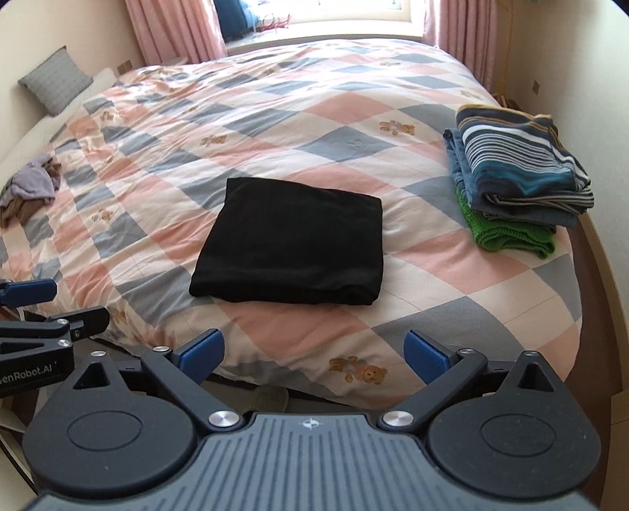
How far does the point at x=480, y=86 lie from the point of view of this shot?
As far as I can tell, the point at x=480, y=86 is 0.773 metres from the camera.
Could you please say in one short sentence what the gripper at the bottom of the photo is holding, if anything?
The gripper isn't holding anything.
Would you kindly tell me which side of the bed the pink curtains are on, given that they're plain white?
They're pink, and hang behind the bed.
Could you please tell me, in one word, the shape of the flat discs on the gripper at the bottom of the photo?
Round
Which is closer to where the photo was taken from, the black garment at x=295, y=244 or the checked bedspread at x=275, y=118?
Between the checked bedspread at x=275, y=118 and the black garment at x=295, y=244, the nearer to the camera turns out to be the black garment.
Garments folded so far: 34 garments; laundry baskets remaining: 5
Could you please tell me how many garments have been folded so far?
34 garments
